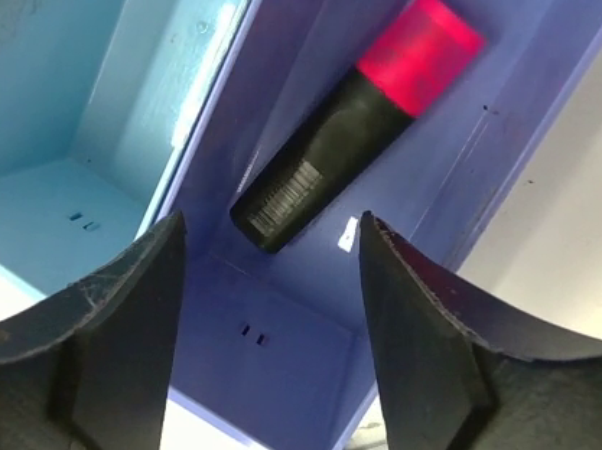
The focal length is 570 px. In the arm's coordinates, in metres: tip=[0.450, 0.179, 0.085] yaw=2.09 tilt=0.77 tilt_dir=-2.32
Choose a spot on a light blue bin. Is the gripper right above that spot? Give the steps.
Light blue bin: at (134, 78)
Where the gripper would land: (312, 191)
Gap right in the image: about -0.077 m
Gap up in the image: about 0.038 m
Image right, in the arm's axes = (cos(yaw), sin(yaw)) = (cos(2.09), sin(2.09)) = (-0.496, 0.868)
Image up, in the arm's axes = (-sin(yaw), cos(yaw)) = (-0.868, -0.496)
Move = gap right * image right + gap up * image up = -0.077 * (-0.496, 0.868) + 0.038 * (-0.868, -0.496) = (0.005, -0.086) m
New position = tip + move = (0.450, 0.179) + (0.005, -0.086) = (0.455, 0.093) m
Length of the move = sqrt(0.005^2 + (-0.086)^2) = 0.086 m
Lined up (within 0.02 m)? 0.086 >= 0.02, so no
